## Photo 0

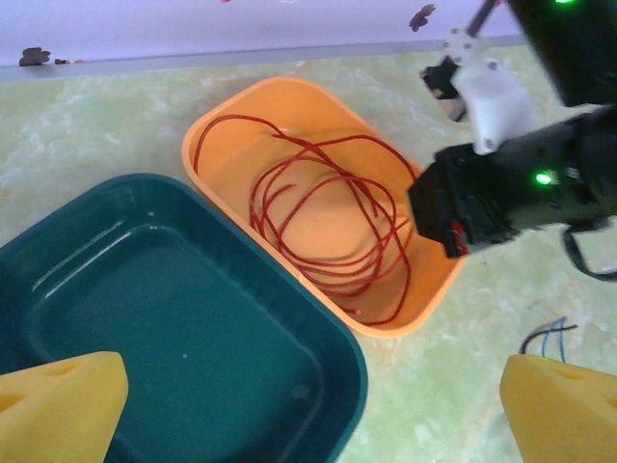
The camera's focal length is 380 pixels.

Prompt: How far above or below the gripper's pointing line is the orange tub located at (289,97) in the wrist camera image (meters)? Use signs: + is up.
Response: 0.005

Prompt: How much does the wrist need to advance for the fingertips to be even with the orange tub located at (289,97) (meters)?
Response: 0.321

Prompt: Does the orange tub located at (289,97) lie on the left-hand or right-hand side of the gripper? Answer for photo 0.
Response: left

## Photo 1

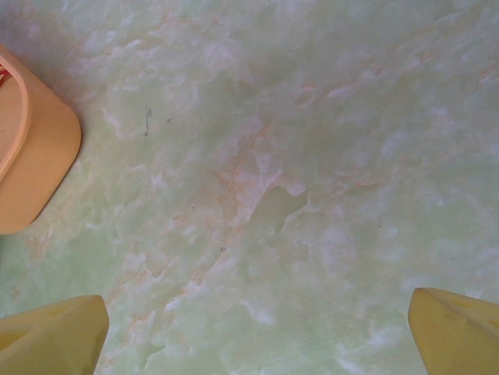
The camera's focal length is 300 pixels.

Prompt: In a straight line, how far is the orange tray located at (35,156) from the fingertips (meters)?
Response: 0.246

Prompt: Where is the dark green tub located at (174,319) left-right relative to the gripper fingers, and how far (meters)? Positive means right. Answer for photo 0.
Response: -0.111

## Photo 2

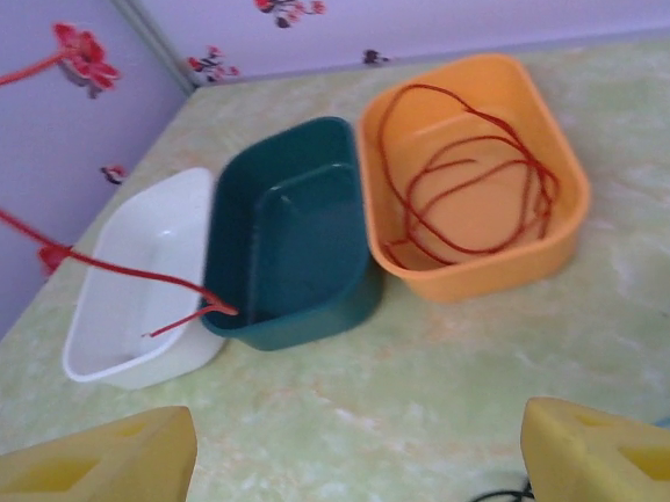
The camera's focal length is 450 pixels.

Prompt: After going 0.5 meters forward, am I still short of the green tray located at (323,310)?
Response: No

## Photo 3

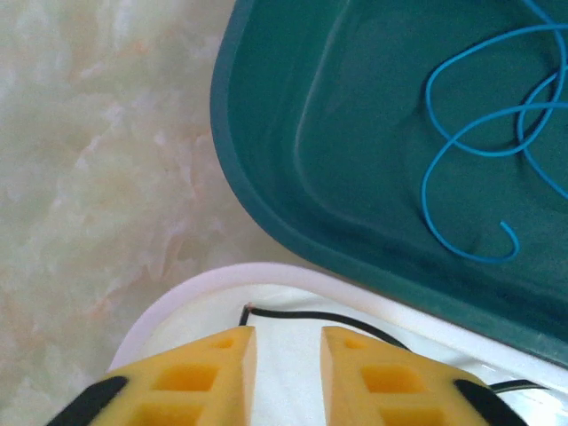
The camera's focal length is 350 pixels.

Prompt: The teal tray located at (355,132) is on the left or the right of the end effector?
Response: right

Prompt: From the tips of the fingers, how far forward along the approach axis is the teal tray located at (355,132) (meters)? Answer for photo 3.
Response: 0.082

